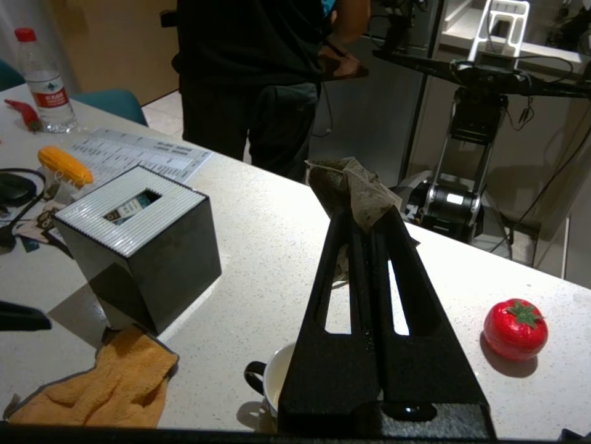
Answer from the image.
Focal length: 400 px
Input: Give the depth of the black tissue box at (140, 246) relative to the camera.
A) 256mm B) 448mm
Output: B)
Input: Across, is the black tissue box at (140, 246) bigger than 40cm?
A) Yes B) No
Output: B)
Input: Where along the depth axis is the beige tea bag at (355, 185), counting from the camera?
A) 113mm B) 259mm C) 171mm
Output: A)
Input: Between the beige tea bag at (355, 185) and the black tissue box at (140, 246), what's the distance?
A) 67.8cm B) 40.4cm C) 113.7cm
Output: B)
